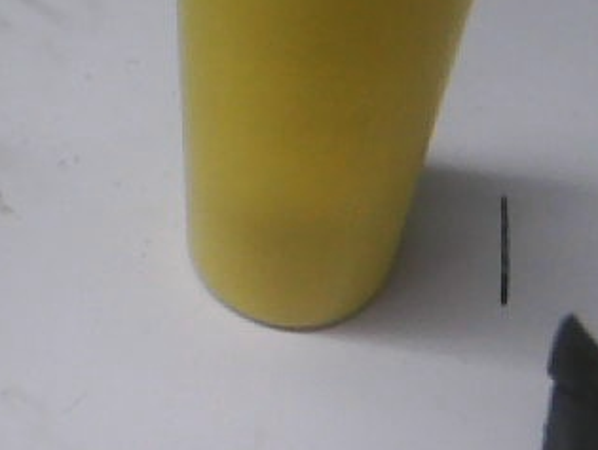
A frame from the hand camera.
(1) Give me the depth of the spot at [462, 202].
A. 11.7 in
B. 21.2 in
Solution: A
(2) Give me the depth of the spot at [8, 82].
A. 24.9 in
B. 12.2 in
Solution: B
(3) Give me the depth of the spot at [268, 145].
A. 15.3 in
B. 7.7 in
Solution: B
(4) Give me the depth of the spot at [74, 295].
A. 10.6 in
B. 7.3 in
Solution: A
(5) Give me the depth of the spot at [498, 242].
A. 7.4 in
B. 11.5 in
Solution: B
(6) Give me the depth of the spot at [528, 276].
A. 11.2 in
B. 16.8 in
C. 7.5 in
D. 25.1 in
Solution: A
